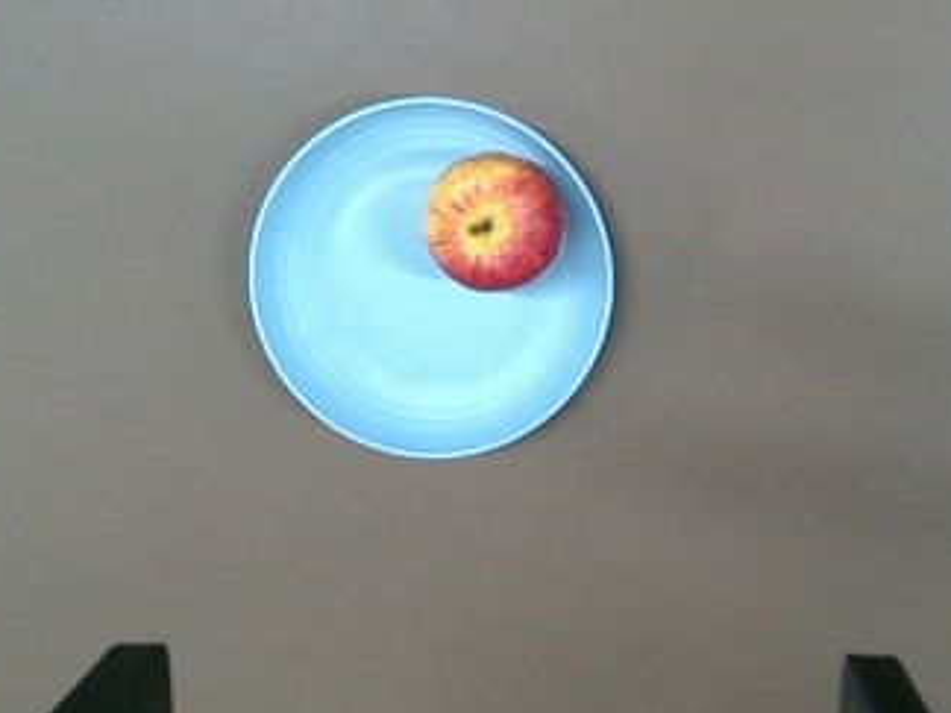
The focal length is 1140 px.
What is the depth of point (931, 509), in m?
0.666
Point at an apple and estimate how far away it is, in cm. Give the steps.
Pixel: (494, 206)
Opposite edges: (427, 221), (565, 221)
Apparent span = 565 - 427 = 138 px
Real span: about 7.1 cm
Distance = focal length * real span / apparent span = 1140 * 7.1 / 138 = 58.7 cm
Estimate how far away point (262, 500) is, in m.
0.669
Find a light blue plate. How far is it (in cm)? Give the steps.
Pixel: (430, 368)
Opposite edges: (250, 277), (611, 277)
Apparent span = 611 - 250 = 361 px
Real span: about 19.9 cm
Distance = focal length * real span / apparent span = 1140 * 19.9 / 361 = 62.8 cm
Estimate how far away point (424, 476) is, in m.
0.666
